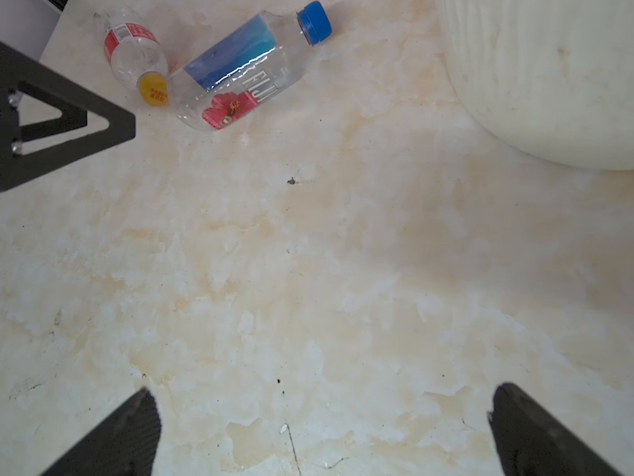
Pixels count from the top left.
Query: Give the vertical distance between the gripper's pointing direction and the bottles near 239,69 in the hand-mounted camera view. Give it in centimeters.
Result: The tool-frame vertical offset from the gripper line to the bottles near 239,69 comes out to 5.4 centimetres up.
Query: In the direction the gripper is pointing, how far off is the bin near 618,48? Give it in centimeters.
Result: The along-axis distance from the fingertips to the bin near 618,48 works out to 8.4 centimetres.
Query: Sideways and up-down adjustment to point the claw at the bin near 618,48? Give it in centimeters.
Result: The sideways and vertical offset from the gripper's axis to the bin near 618,48 is 11.3 centimetres to the right and 8.1 centimetres up.
Query: Looking down from my wrist, is the bottles near 239,69 off to my left? Write 1 for yes and 0 for no.
Result: 1
Query: Distance the end effector must still advance to come level with the bottles near 239,69? Give it in centimeters.
Result: Ignoring sideways offset, the bottles near 239,69 are ahead of the fingertips along the approach axis by 28.3 centimetres.
